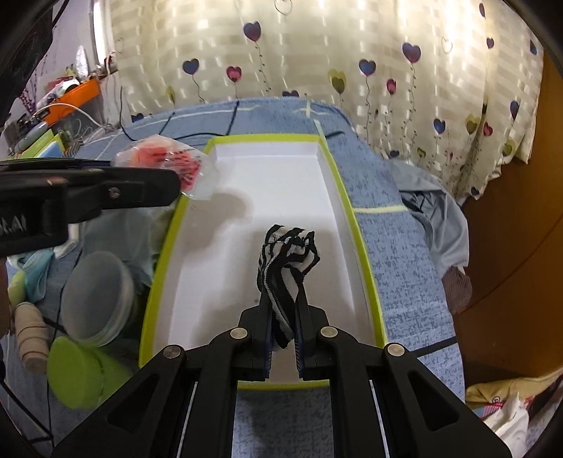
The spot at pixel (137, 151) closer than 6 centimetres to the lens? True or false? False.
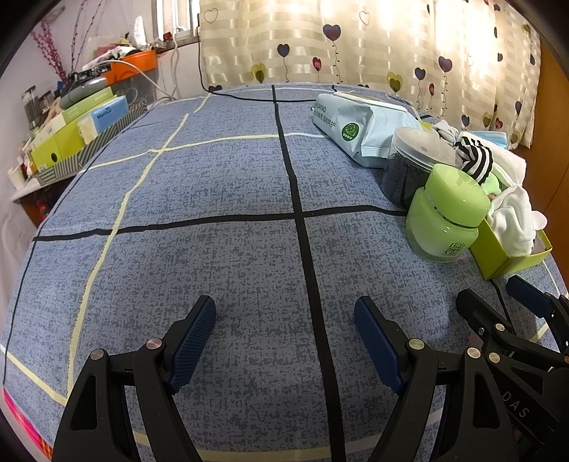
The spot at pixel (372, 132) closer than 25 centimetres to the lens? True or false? True.
